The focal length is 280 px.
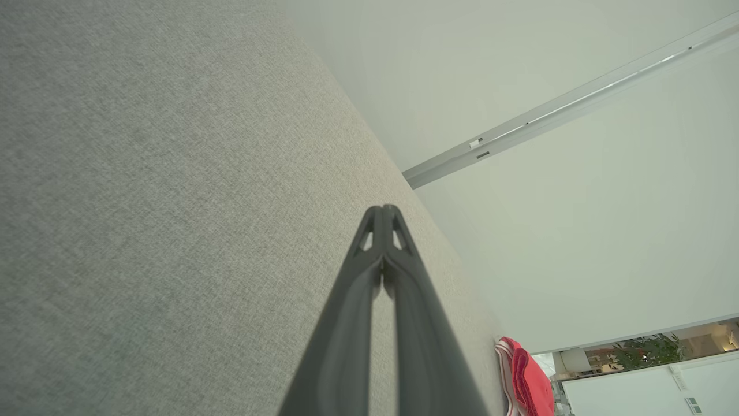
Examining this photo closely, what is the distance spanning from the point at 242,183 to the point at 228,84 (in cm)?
9.2

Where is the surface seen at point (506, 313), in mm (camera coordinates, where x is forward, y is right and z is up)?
(1124, 552, -469)

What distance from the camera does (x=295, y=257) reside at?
0.724 feet

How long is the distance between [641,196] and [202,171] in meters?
1.065

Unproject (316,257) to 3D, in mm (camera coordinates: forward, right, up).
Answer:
(238, -45, -51)

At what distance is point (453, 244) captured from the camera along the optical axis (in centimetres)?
97.8

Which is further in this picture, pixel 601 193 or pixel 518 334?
pixel 518 334

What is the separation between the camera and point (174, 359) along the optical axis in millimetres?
141

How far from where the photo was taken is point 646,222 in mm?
814

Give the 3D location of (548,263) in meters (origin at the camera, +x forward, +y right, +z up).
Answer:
(0.954, 0.614, -0.227)

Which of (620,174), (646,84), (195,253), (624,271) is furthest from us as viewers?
(624,271)

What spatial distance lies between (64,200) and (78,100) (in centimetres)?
5.7

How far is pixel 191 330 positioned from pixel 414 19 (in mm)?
693

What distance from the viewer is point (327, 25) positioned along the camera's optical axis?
0.653m

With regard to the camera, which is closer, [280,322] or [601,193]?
[280,322]

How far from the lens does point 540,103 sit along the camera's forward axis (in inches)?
26.63

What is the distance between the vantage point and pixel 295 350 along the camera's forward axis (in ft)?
0.638

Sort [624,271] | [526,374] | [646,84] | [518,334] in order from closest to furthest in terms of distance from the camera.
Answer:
[526,374], [646,84], [624,271], [518,334]

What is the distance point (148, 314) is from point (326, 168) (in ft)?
0.639

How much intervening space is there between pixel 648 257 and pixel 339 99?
1.114 m

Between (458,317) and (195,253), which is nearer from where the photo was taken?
(195,253)

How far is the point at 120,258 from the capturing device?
0.448ft

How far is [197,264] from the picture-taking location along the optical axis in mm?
163
